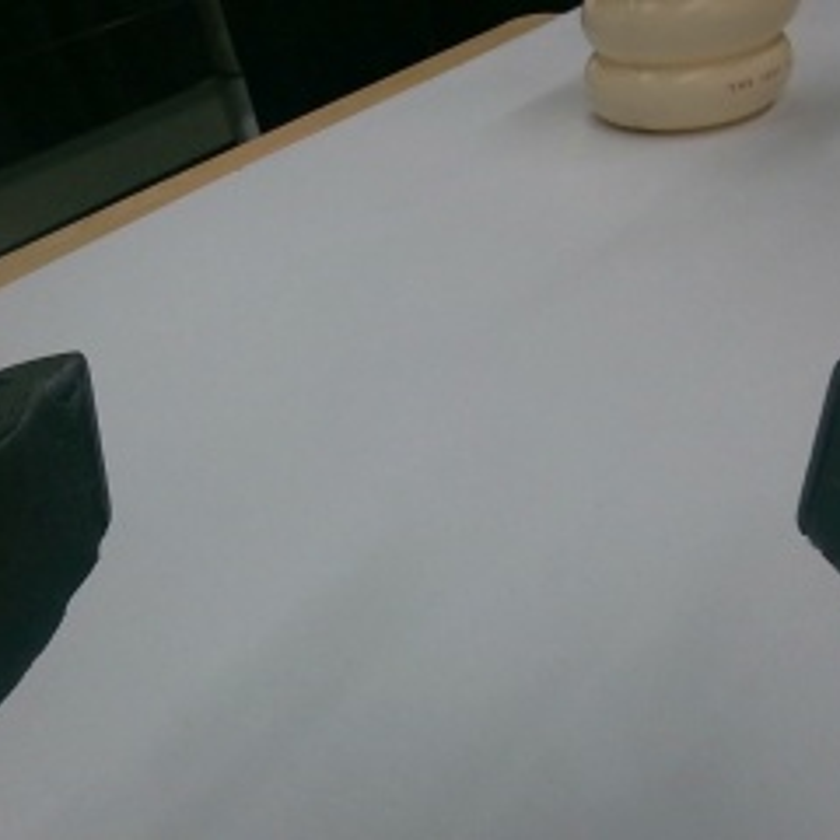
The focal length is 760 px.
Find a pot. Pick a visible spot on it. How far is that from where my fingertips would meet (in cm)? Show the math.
Where the fingertips would meet: pixel (432, 387), depth: about 10.8 cm
Pot: pixel (684, 78), depth: about 36.8 cm
Ahead = object depth - fingertip depth = 36.8 - 10.8 = 26.0 cm
Right of the fingertips: about 13.4 cm
Down from the fingertips: about -16.2 cm
Total distance = sqrt(ahead^2 + right^2 + down^2) = sqrt(26.0^2 + 13.4^2 + (-16.2)^2) = 33.4 cm
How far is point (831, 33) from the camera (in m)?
0.472
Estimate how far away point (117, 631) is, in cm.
20.0
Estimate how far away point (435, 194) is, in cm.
38.9
